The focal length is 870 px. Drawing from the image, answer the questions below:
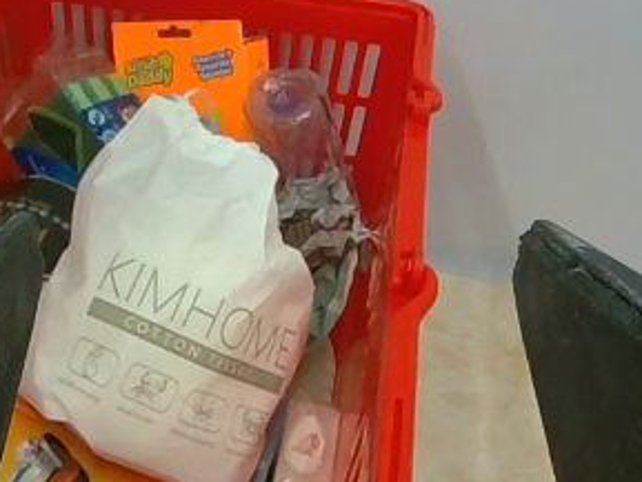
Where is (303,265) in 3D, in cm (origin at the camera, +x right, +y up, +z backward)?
(-0.9, -1.1, -42.6)

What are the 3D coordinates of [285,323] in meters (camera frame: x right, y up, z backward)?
(-0.018, -0.038, -0.423)

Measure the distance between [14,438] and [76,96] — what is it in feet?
0.808

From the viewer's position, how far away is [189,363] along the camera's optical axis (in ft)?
1.276

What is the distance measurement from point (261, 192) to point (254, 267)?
0.038m

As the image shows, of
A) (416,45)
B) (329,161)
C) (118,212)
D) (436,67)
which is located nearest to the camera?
(118,212)

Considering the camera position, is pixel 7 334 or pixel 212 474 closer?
pixel 7 334

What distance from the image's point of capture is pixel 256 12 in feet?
2.006

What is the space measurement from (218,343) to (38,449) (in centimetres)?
9.5

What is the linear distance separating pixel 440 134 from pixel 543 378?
0.572 metres

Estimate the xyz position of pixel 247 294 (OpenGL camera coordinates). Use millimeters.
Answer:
(-34, -23, -399)

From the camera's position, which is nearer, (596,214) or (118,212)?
(118,212)

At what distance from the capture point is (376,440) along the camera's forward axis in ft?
0.998

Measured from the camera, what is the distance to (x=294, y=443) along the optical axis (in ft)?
1.444

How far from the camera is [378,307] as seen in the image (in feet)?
1.337

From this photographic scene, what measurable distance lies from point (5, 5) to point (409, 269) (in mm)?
389

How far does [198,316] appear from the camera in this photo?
1.277ft

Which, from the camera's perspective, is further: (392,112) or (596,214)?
(596,214)

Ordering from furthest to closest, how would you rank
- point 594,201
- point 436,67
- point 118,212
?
1. point 594,201
2. point 436,67
3. point 118,212

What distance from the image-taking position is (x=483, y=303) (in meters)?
0.728

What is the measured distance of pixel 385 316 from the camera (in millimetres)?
362

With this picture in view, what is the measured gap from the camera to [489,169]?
710 millimetres

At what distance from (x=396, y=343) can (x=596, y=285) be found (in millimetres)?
229
